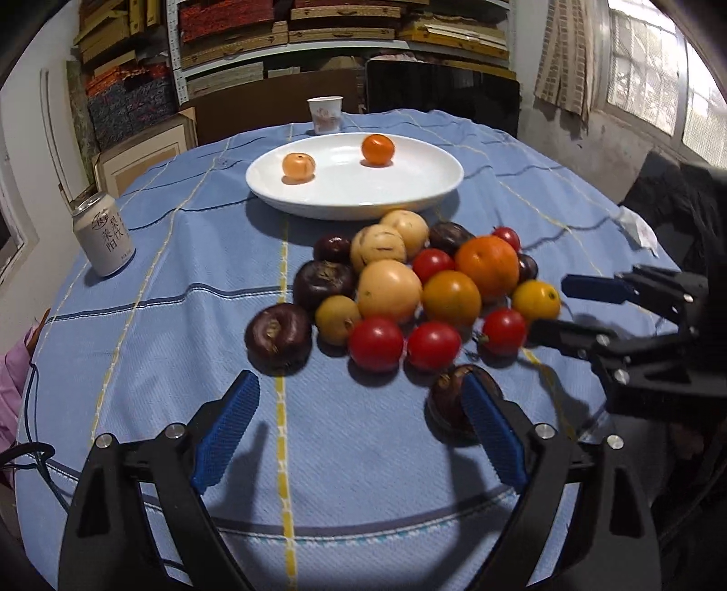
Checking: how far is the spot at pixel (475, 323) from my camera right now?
0.177 m
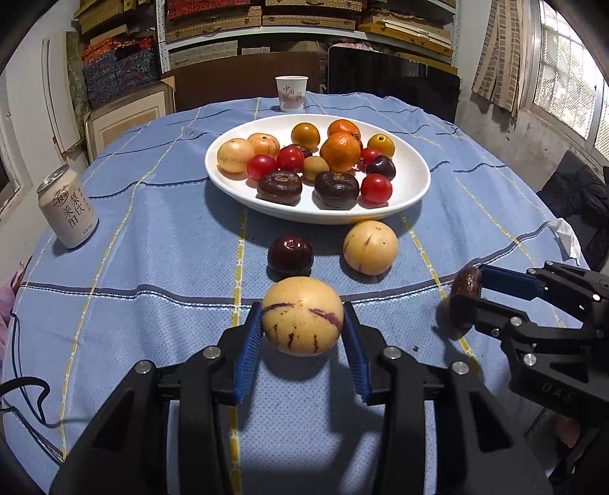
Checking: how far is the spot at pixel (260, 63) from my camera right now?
0.957 m
